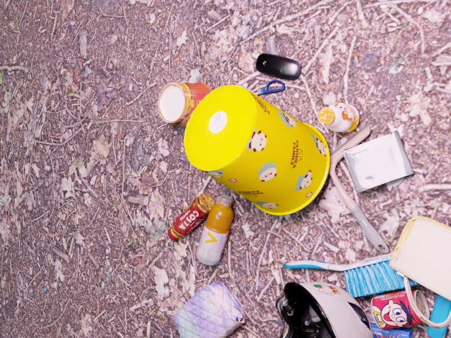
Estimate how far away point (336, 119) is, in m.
0.954
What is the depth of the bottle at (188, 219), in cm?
128.9
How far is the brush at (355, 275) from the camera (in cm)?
100.7
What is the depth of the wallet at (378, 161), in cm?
96.3
